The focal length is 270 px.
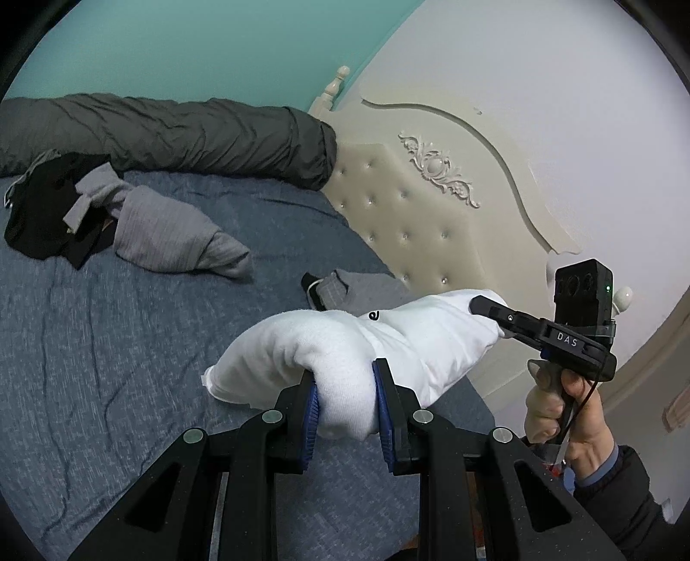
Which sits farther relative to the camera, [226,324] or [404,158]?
[404,158]

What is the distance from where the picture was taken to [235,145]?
0.763m

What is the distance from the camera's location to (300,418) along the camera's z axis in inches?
3.15

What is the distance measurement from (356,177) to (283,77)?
58.6cm

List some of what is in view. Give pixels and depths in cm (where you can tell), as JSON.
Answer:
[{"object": "white garment", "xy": [345, 341]}, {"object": "bed", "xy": [129, 345], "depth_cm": 32.0}]

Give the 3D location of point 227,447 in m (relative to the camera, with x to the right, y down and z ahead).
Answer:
(-0.037, 0.048, 0.067)

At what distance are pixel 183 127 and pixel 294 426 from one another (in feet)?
3.123

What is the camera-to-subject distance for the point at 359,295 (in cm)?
60.0

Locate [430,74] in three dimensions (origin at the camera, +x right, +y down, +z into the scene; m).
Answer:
(0.274, -0.706, 0.616)

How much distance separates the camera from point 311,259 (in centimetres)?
76.8

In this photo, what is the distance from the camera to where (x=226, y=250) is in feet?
1.651

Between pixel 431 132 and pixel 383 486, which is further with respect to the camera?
pixel 431 132

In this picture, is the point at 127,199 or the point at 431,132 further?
the point at 431,132

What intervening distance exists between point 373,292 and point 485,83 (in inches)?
28.36

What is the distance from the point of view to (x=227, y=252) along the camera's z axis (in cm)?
50.5

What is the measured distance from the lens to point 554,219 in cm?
53.2

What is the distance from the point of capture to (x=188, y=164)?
691 mm

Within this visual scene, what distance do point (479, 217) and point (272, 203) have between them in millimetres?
663
